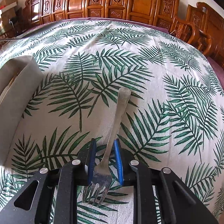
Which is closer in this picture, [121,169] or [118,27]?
[121,169]

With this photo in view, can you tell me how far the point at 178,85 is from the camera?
0.187m

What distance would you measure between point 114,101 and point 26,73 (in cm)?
15.3

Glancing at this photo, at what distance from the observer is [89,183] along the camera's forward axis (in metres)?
0.064

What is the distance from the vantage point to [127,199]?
0.316 feet

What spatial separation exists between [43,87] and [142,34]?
36.2 centimetres

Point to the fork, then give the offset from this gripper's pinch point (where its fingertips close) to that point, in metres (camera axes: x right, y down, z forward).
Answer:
[114, 136], offset (0.011, -0.011, 0.006)

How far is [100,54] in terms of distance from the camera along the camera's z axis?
213mm

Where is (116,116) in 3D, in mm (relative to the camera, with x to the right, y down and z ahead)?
(6, 6, 146)

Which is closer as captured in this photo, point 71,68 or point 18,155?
point 18,155

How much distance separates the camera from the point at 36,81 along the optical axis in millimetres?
157

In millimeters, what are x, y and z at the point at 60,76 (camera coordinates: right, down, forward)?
(-97, -68, 176)

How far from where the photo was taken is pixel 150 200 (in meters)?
0.041

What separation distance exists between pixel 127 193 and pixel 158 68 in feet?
0.770

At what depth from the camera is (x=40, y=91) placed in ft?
0.523

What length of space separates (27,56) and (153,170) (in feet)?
0.860

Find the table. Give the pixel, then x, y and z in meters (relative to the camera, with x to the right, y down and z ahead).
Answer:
[166, 77], at (0.115, -0.072, 0.194)

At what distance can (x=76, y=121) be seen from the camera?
139mm

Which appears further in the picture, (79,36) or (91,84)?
(79,36)
